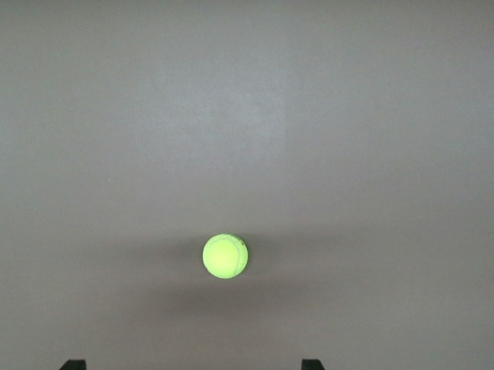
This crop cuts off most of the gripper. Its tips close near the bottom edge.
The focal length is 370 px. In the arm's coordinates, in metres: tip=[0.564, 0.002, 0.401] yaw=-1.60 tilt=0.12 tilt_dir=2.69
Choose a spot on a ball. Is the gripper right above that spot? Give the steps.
Ball: at (225, 255)
Spot straight below the gripper: (224, 217)
Offset right in the picture: about 0.004 m
Offset up in the picture: about -0.037 m
Picture right, in the arm's axes = (cos(yaw), sin(yaw)) = (cos(-1.60), sin(-1.60)) = (-0.029, -1.000)
Picture up, in the arm's axes = (-sin(yaw), cos(yaw)) = (1.000, -0.029)
Move = offset right * picture right + offset up * picture up = 0.004 * (-0.029, -1.000) + (-0.037) * (1.000, -0.029) = (-0.037, -0.003) m
New position = tip + move = (0.564, 0.002) + (-0.037, -0.003) = (0.527, -0.001) m
Distance to move = sqrt((-0.037)^2 + (-0.003)^2) = 0.037 m
Lined up (within 0.02 m)? 0.037 >= 0.02, so no
